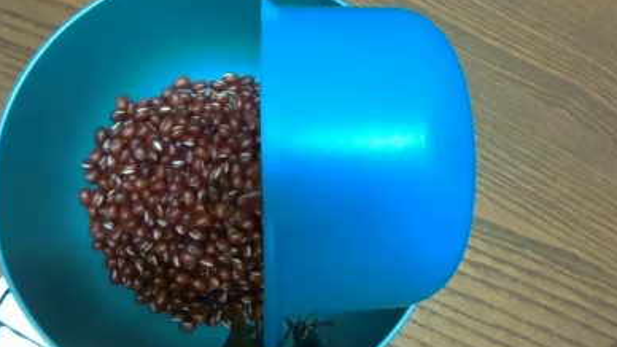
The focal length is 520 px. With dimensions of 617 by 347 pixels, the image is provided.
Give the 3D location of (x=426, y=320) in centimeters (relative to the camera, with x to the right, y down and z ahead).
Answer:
(6.6, 8.3, 29.4)

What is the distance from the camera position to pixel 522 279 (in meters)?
0.308

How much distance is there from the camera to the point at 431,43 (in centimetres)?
11.8

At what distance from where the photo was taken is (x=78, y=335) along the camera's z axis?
184 millimetres

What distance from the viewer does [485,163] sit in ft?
1.044

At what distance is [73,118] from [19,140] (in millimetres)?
32

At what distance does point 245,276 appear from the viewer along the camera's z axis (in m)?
0.231

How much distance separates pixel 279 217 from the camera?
104 mm

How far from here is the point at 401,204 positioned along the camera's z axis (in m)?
0.107

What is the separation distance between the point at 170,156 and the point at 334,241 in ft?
0.472

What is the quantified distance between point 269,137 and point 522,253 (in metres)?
0.254

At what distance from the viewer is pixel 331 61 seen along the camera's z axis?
10.9 cm

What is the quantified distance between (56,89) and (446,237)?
0.534 ft

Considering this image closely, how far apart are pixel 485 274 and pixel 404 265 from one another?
213 mm

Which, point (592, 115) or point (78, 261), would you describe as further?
point (592, 115)

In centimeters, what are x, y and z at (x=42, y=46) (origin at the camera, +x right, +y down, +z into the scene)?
(-9.8, -4.6, 18.3)

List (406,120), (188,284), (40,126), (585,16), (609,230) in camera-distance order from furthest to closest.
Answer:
(585,16) > (609,230) > (188,284) > (40,126) > (406,120)

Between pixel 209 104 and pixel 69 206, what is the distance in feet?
0.254

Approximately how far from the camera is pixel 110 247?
0.740 ft

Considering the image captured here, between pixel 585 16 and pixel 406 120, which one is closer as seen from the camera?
pixel 406 120

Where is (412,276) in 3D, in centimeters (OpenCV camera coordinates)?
(2.3, 2.2, 11.4)

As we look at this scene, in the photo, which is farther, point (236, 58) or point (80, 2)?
point (80, 2)

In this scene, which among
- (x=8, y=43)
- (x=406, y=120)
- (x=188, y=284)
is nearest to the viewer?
(x=406, y=120)
